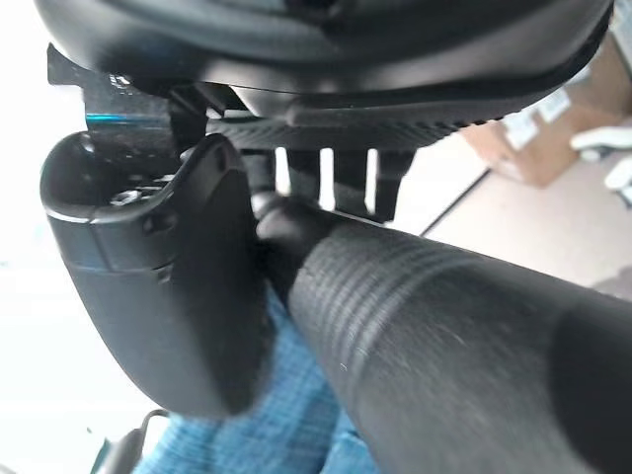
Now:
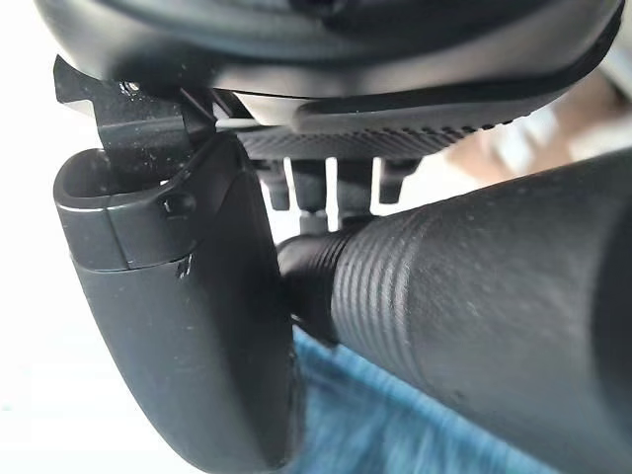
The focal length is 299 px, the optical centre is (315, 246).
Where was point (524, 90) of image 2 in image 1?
on the gripper
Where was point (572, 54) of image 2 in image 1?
on the gripper
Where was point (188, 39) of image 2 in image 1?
on the gripper
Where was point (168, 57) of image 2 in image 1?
on the gripper
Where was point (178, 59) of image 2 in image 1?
on the gripper
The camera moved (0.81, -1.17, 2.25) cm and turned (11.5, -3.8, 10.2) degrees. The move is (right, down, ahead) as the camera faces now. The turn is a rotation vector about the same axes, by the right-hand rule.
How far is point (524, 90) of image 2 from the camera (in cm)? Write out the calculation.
Match in image 1: it moves with the camera, so can't triangulate
Estimated depth ≈ 6.0 cm
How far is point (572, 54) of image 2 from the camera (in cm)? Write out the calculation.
Match in image 1: it moves with the camera, so can't triangulate
Estimated depth ≈ 5.0 cm
